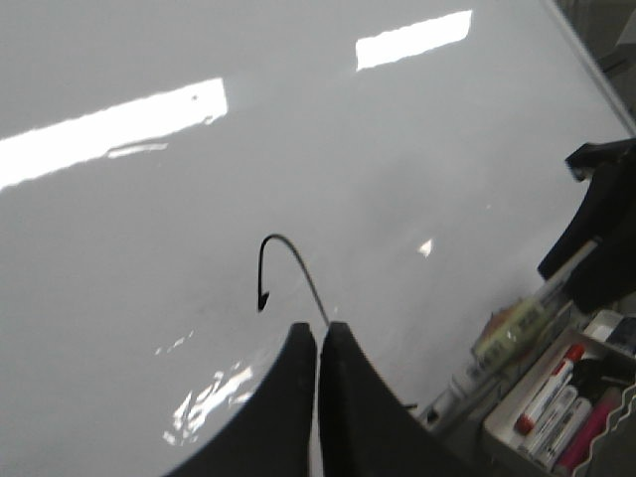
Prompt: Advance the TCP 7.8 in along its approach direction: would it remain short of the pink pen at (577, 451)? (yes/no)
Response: yes

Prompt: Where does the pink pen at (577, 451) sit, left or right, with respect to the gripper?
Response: right

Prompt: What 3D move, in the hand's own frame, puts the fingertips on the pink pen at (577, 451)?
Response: right: 9.5 in; down: 11.3 in; forward: 9.8 in

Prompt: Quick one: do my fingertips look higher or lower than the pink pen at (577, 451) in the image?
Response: higher

